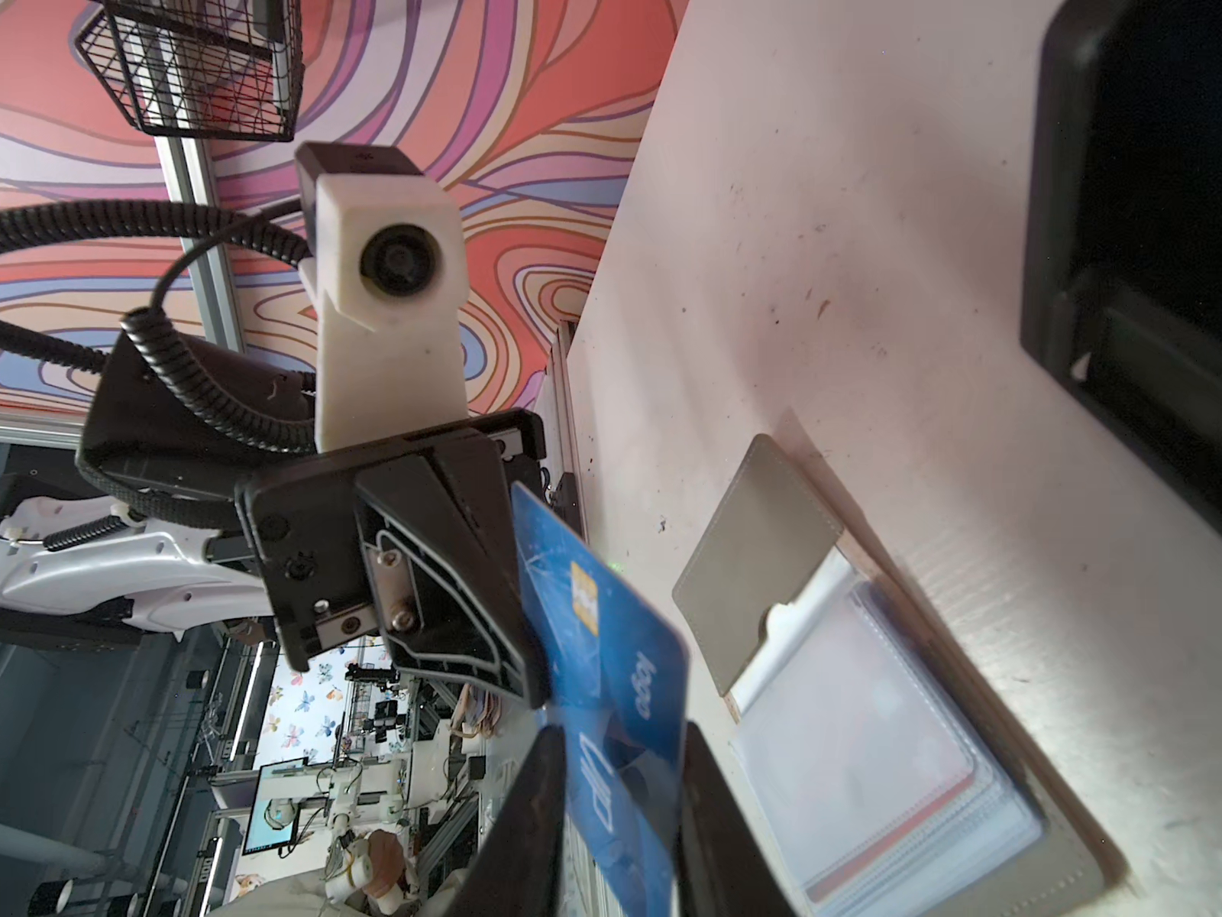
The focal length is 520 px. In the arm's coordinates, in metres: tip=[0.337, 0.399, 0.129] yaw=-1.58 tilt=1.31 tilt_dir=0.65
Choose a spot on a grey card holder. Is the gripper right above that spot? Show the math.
Grey card holder: pixel (753, 564)
Going straight down, the gripper lands at: (623, 751)
Offset right in the image ~ -0.091 m, ignoring height (the point only appears right of the landing spot because of the viewpoint)
Offset up in the image ~ 0.059 m
Image right, in the arm's axes = (cos(yaw), sin(yaw)) = (cos(-1.58), sin(-1.58)) = (-0.009, -1.000)
Image up, in the arm's axes = (-sin(yaw), cos(yaw)) = (1.000, -0.009)
Move = offset right * image right + offset up * image up = -0.091 * (-0.009, -1.000) + 0.059 * (1.000, -0.009) = (0.060, 0.090) m
Target = tip + move = (0.337, 0.399) + (0.060, 0.090) = (0.397, 0.489) m
Distance to move = sqrt(0.060**2 + 0.090**2) = 0.108 m
Lined up (within 0.02 m)? 0.108 >= 0.02, so no
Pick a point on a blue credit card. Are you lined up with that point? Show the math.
Blue credit card: pixel (609, 635)
Going straight down, the gripper lands at: (623, 751)
Offset right in the image ~ 0.013 m, ignoring height (the point only appears left of the landing spot because of the viewpoint)
Offset up in the image ~ 0.018 m
Image right, in the arm's axes = (cos(yaw), sin(yaw)) = (cos(-1.58), sin(-1.58)) = (-0.009, -1.000)
Image up, in the arm's axes = (-sin(yaw), cos(yaw)) = (1.000, -0.009)
Move = offset right * image right + offset up * image up = 0.013 * (-0.009, -1.000) + 0.018 * (1.000, -0.009) = (0.018, -0.013) m
Target = tip + move = (0.337, 0.399) + (0.018, -0.013) = (0.355, 0.386) m
Distance to move = sqrt(0.018**2 + (-0.013)**2) = 0.022 m
Lined up (within 0.02 m)? 0.022 >= 0.02, so no
